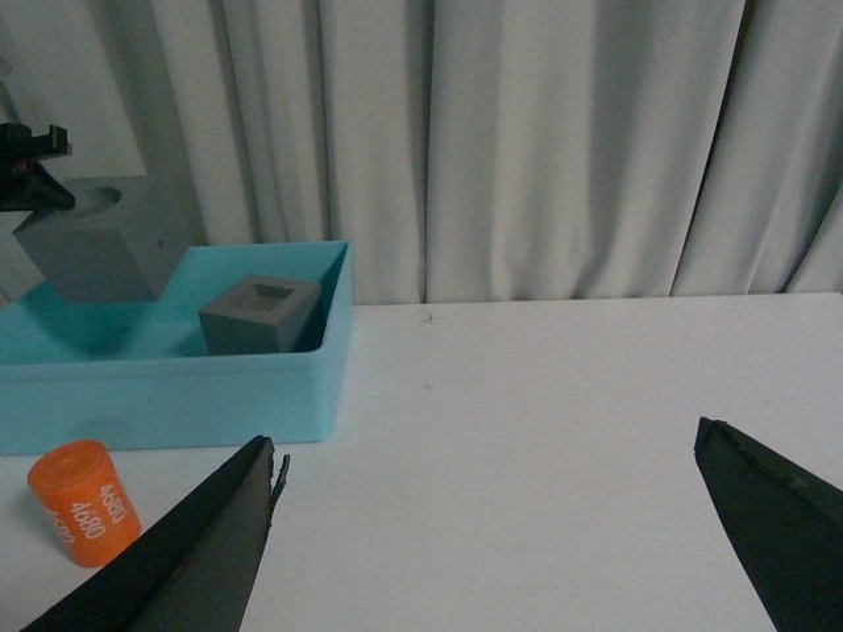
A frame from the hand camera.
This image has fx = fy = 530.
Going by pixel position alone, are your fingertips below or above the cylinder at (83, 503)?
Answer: above
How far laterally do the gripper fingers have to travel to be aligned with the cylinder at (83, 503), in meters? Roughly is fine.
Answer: left: 0.23 meters
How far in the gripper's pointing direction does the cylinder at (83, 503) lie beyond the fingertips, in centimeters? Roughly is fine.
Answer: around 16 centimeters
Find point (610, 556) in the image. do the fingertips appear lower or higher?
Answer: higher
